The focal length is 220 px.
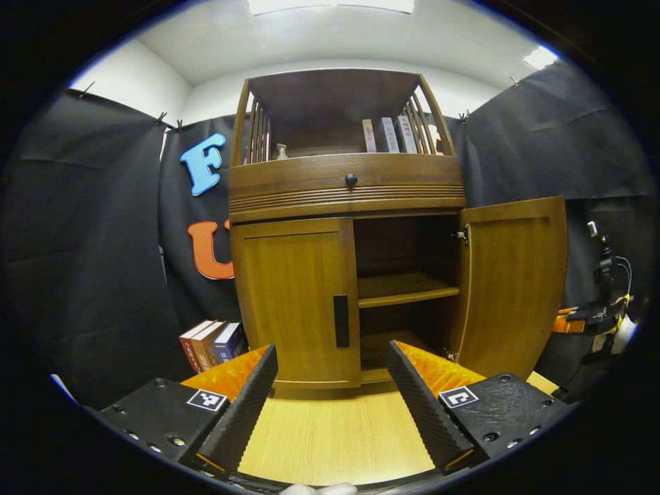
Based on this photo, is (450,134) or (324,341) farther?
(450,134)

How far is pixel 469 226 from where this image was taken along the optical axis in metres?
0.410

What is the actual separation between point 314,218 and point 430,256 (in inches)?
16.45

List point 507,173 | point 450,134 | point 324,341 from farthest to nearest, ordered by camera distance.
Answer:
point 450,134 → point 507,173 → point 324,341

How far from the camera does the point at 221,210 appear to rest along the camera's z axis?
0.895 meters

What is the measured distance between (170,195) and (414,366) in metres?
1.161

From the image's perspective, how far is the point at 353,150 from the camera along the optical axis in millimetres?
816

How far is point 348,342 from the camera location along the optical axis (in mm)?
463

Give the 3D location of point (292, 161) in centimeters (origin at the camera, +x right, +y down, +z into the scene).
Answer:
(-8.3, -21.4, 44.3)

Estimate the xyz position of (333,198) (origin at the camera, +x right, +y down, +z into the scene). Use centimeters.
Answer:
(0.7, -11.5, 44.1)

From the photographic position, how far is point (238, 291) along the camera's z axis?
452 millimetres

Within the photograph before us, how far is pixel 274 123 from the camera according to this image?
740mm

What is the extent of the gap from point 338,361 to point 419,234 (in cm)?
55.0

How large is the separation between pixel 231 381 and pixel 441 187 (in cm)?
51.6

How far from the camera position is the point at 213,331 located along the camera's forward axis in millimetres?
525

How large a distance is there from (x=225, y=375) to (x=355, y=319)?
39.8 centimetres

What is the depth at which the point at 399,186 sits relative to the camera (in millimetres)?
437

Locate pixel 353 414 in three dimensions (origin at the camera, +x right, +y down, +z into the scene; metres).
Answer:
(0.060, 0.512, 0.427)

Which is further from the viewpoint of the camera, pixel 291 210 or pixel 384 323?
pixel 384 323

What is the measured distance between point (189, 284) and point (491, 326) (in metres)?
1.141

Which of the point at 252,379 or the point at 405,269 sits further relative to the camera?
the point at 405,269

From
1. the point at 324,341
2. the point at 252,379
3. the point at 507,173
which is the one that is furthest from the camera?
the point at 507,173

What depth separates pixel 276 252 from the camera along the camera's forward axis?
1.472 feet
